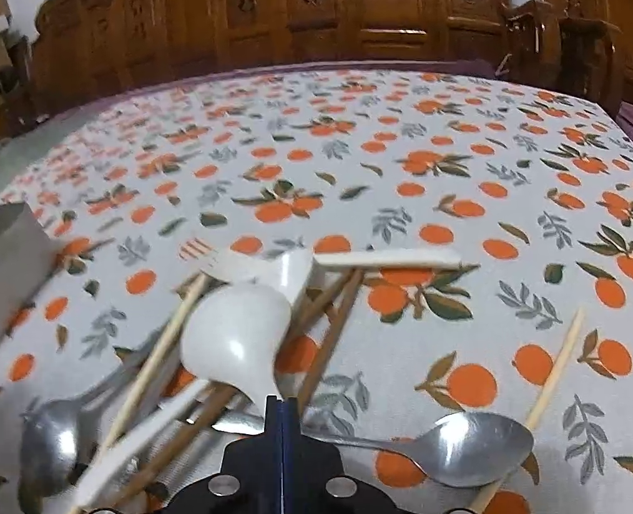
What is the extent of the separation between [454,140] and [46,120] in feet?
6.14

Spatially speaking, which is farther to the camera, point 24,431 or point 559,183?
point 559,183

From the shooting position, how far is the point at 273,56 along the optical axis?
1.15 m

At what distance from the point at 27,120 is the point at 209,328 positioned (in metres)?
2.14

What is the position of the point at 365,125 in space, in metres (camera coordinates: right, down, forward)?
(0.049, -0.128, 0.357)

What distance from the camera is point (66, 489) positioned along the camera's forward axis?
0.392 feet

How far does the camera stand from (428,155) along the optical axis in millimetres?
297

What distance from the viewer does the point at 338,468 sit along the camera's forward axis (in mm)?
84

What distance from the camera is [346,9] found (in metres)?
1.01

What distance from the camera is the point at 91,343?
0.608ft

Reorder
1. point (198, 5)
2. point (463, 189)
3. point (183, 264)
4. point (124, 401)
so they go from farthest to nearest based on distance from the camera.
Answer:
point (198, 5) > point (463, 189) > point (183, 264) > point (124, 401)

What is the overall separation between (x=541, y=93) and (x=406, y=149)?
0.31 metres

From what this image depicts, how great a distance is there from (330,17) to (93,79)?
1.08 m

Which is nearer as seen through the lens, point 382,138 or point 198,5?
point 382,138

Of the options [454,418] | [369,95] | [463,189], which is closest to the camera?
[454,418]

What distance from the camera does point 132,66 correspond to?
4.303 feet

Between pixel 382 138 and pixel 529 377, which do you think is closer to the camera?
pixel 529 377

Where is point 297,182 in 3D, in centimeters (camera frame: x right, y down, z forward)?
(-1.3, -5.6, 28.3)

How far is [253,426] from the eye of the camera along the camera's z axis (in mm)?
139

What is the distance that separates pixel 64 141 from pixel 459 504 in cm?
73.2

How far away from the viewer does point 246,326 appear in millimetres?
151

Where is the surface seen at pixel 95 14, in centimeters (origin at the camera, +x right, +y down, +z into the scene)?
(-91.3, -112.4, 123.6)

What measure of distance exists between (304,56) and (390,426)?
1214 mm
